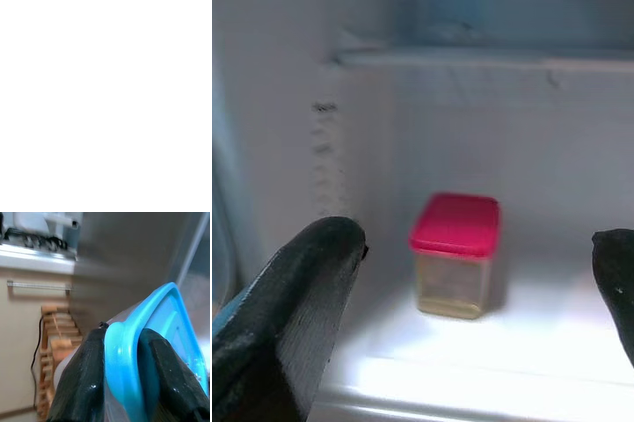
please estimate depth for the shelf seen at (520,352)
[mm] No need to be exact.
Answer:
250
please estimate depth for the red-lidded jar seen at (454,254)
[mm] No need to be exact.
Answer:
253
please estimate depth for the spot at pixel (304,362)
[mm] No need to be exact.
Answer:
69
